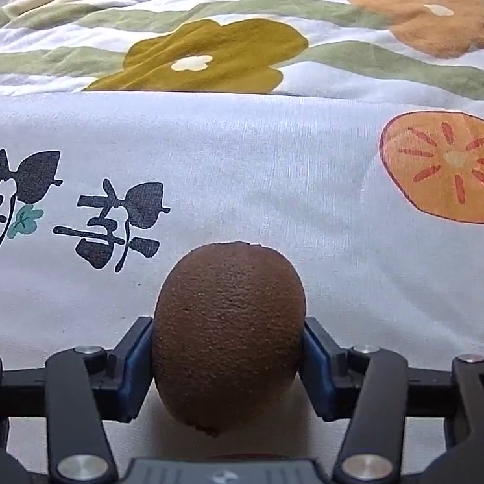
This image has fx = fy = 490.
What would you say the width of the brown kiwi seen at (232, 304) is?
About 39mm across.

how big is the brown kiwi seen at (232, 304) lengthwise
Somewhere around 56mm.

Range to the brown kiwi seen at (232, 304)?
Roughly 123mm from the viewpoint.

